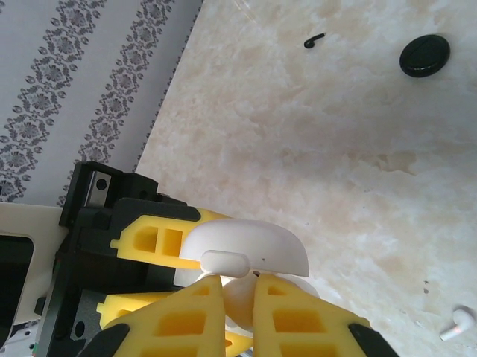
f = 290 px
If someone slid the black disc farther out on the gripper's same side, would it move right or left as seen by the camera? right
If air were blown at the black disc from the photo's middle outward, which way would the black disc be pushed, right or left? right
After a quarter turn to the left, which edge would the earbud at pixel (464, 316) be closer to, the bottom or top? top
